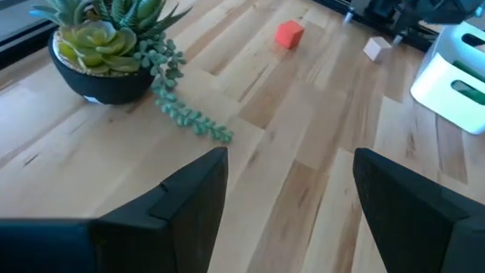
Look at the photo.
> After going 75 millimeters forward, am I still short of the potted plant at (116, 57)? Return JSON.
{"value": true}
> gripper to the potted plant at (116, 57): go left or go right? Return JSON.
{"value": "left"}
